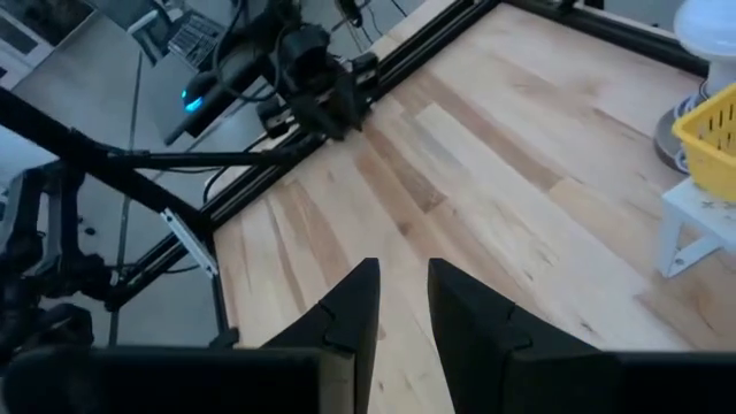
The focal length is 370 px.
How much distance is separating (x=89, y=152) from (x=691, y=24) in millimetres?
757

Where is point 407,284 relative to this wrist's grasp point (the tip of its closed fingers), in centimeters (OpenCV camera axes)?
(4.2, 8.1, 38.3)

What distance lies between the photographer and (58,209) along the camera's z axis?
0.70m

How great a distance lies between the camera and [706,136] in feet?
0.77

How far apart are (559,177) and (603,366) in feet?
1.58

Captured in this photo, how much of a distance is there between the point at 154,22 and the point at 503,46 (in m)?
2.93

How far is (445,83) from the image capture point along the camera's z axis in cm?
65.7

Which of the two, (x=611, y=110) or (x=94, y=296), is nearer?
(x=611, y=110)

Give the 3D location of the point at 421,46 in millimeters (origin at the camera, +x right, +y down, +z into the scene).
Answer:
(104, -317, 724)

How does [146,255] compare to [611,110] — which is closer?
[611,110]

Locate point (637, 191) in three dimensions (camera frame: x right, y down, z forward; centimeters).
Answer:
(30.0, -2.0, 41.1)

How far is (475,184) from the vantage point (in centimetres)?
51.9

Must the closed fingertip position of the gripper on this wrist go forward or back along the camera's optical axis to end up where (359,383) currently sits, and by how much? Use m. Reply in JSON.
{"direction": "back", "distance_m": 0.042}

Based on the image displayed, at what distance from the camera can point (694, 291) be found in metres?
0.34

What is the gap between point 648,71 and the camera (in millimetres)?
477

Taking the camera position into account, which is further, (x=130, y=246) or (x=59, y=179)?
(x=130, y=246)

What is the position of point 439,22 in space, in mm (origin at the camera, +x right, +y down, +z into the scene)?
(142, -370, 733)

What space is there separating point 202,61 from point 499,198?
96.6cm

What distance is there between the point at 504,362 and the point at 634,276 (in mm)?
403

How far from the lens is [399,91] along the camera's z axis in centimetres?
70.7

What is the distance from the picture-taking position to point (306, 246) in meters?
0.62

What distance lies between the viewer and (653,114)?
1.464 feet

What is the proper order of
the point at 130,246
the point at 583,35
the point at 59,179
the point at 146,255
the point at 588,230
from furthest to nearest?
the point at 130,246, the point at 146,255, the point at 59,179, the point at 583,35, the point at 588,230

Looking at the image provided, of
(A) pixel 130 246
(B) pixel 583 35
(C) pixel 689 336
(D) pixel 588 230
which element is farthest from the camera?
(A) pixel 130 246

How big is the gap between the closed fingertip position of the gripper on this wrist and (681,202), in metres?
0.26

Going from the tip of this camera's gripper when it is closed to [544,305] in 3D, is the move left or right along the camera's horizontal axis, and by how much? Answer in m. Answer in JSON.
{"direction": "right", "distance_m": 0.180}

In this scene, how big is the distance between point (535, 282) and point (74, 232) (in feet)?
2.68
